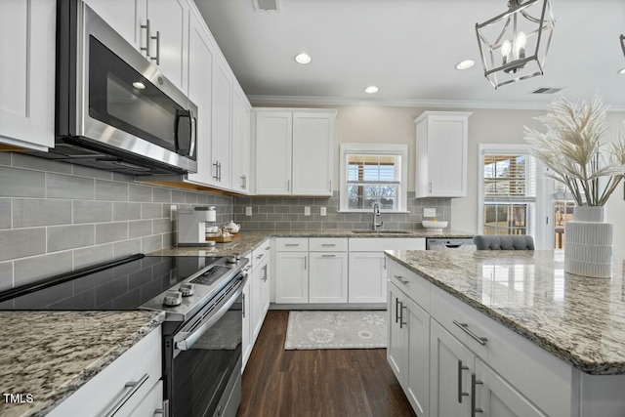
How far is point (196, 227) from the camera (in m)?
2.06
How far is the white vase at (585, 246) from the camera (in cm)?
118.8
